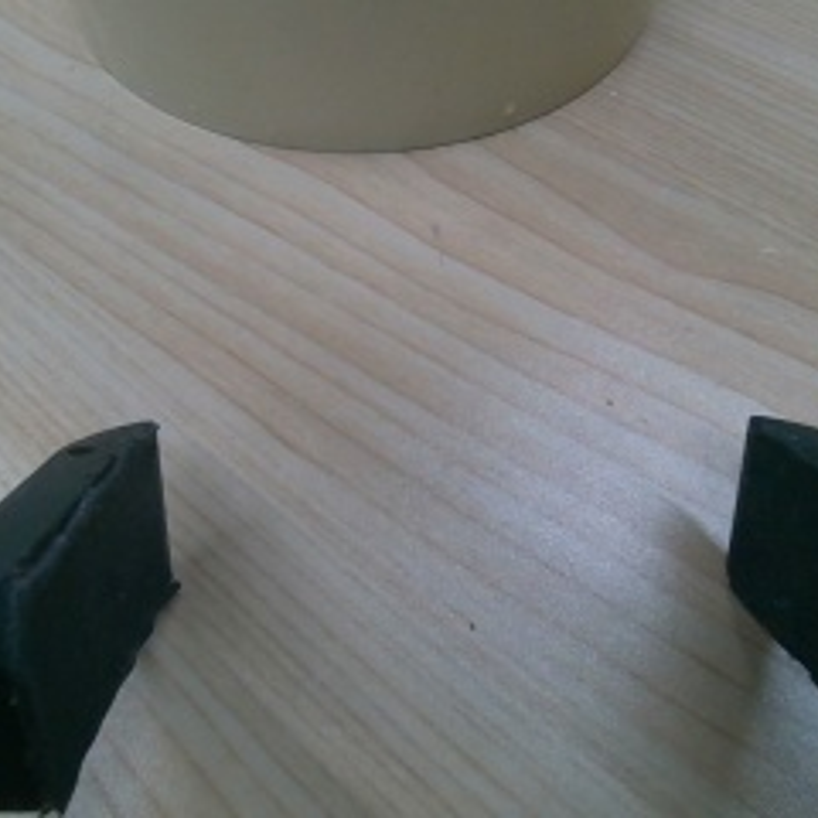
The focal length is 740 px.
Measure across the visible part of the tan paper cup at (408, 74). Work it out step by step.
True size ≈ 9.7 cm
Edges: (117, 74), (601, 74)
Apparent size = 601 − 117 = 484 px
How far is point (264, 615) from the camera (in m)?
0.099
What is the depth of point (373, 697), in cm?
9.4
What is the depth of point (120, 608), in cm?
7.5
